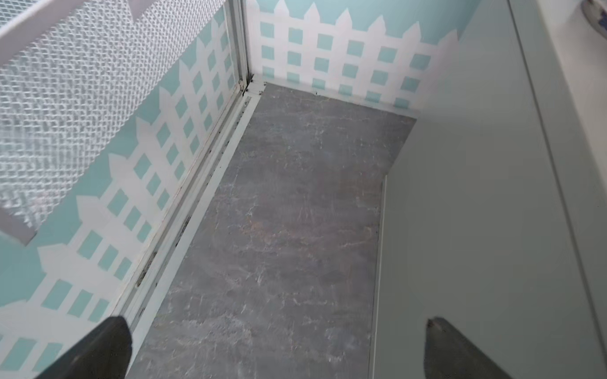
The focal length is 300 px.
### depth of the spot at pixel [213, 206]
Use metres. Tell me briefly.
Relative to the camera, the spot at pixel [213, 206] sits at a depth of 0.493 m.

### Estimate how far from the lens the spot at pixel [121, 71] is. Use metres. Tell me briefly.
Relative to the camera, the spot at pixel [121, 71] sits at a depth of 0.141 m.

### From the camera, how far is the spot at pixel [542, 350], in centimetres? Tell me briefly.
From the lens, the spot at pixel [542, 350] is about 14.5 cm away.

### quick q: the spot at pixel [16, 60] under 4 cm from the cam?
No.

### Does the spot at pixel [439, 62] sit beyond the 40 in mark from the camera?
No.

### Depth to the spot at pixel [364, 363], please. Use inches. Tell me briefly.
The spot at pixel [364, 363] appears at a camera distance of 16.0 in.

